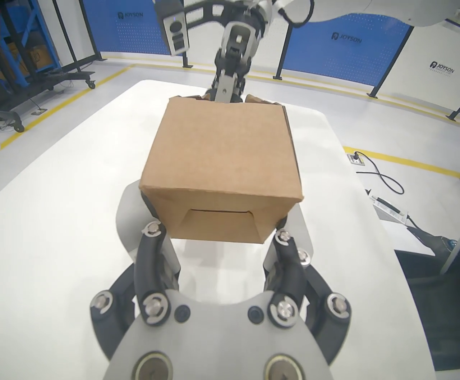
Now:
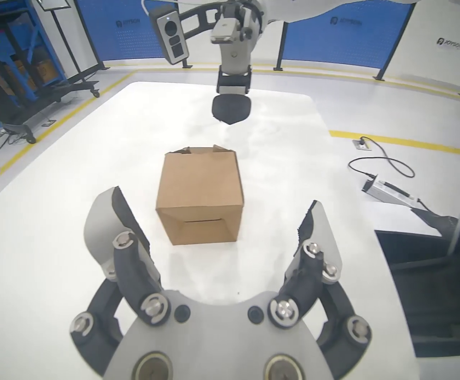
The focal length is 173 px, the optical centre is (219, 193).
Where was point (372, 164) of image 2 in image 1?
[366, 179]
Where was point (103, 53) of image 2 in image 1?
[101, 43]
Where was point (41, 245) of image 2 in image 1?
[52, 266]
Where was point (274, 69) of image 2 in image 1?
[274, 77]
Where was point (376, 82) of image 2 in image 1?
[369, 99]
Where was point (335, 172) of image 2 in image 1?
[356, 195]
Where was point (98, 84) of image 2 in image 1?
[94, 75]
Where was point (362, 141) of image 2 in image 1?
[356, 156]
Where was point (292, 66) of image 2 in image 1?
[291, 76]
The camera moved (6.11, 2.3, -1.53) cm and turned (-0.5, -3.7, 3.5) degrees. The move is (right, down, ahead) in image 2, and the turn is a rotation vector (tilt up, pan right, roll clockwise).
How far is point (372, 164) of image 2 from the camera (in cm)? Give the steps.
Same point in image 1: (366, 179)
Lens distortion: too large to triangulate
Estimated depth ≈ 118.6 cm
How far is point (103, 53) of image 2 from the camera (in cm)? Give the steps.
Same point in image 1: (101, 43)
Lens distortion: too large to triangulate
Estimated depth ≈ 269.5 cm
